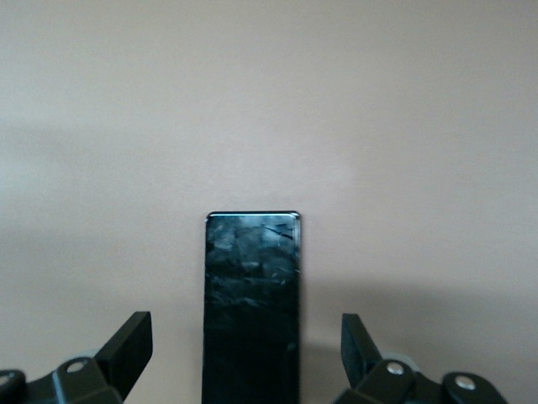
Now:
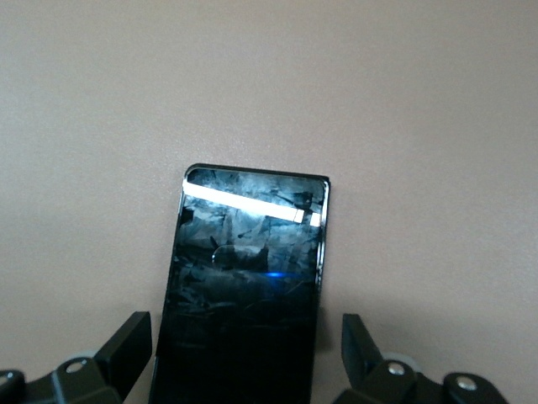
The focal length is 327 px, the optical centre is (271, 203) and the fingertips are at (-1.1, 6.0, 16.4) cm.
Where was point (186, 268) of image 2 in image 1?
[214, 279]
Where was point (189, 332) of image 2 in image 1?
[222, 319]
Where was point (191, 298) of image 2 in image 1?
[219, 298]
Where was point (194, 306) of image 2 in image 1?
[222, 303]
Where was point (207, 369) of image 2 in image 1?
[235, 341]
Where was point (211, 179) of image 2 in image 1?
[222, 221]
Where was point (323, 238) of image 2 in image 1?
[298, 251]
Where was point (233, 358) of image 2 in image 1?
[250, 332]
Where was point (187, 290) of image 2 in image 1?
[217, 293]
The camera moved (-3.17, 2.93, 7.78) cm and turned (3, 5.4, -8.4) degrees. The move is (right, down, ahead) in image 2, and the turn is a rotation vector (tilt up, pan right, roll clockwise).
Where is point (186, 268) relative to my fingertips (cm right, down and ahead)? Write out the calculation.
Same point in image 1: (214, 279)
Lens distortion: small, but the point shifts too little to triangulate reliably
Depth by eye ≈ 15.2 cm
Right of the camera = (x − centre x) × depth ÷ focal length = (186 − 271) × 15.2 ÷ 327 = -4.0 cm
Down from the camera = (y − centre y) × depth ÷ focal length = (268 − 203) × 15.2 ÷ 327 = 3.0 cm
Offset = (right, down, depth) − fingertips = (-4.0, 3.0, 15.2) − (-1.1, 6.0, 16.4) = (-2.9, -3.0, -1.2) cm
Between the fingers? no
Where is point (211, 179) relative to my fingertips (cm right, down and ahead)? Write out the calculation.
Same point in image 1: (222, 221)
Lens distortion: small
Corrected for the turn = (222, 221) rotated by (-3, -5.4, 8.4) degrees = (186, 229)
Parallax in y = 229 − 179 = 50 px
Pixels from centre = 229 − 203 = 26 px
Depth = (focal length × move down − pixels from centre × move ahead) ÷ parallax = (327 × 2.93 − 26 × 7.78) ÷ 50 = (958.11 − 202.28) ÷ 50 = 755.83 ÷ 50 = 15.1 cm
Right of the camera = (x − centre x) × depth ÷ focal length = (211 − 271) × 15.1 ÷ 327 = -2.8 cm
Down from the camera = (y − centre y) × depth ÷ focal length = (179 − 203) × 15.1 ÷ 327 = -1.1 cm
Offset = (right, down, depth) − fingertips = (-2.8, -1.1, 15.1) − (-1.1, 6.0, 16.4) = (-1.7, -7.1, -1.3) cm
Between the fingers? no
